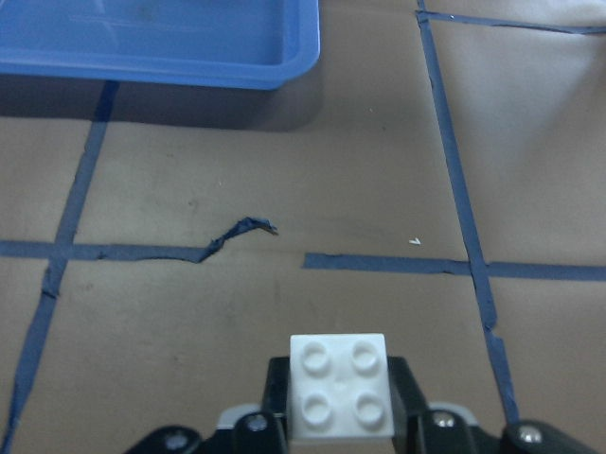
Prompt: Roughly how much farther back than pixel (x=182, y=373) is pixel (x=424, y=148), in meters? Number only.
Response: 0.089

Prompt: Is pixel (x=86, y=307) nearer to the camera than pixel (x=290, y=357), or the other way round?
Response: pixel (x=290, y=357)

Prompt: Can you tell me which is farther away, pixel (x=584, y=420) or pixel (x=283, y=142)?
Response: pixel (x=283, y=142)

Prompt: Distance of pixel (x=571, y=404) from the lens, in meters? Number only.
Response: 0.228

